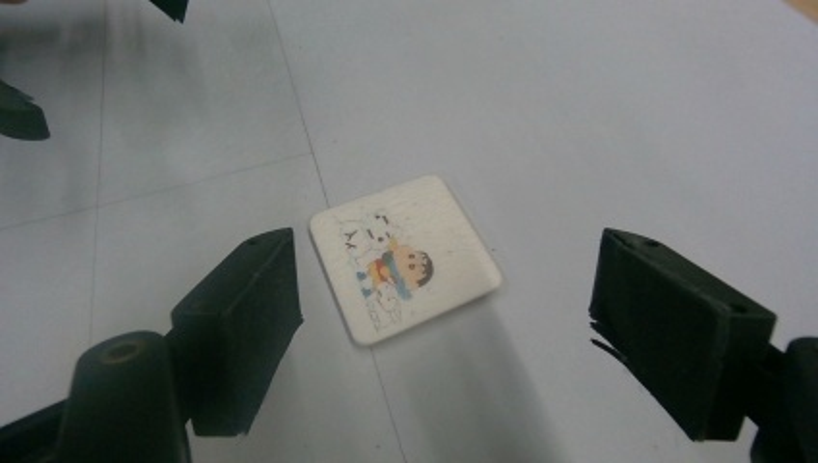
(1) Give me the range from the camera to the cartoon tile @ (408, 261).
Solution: 154mm
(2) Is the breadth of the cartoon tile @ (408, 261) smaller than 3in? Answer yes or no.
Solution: Yes
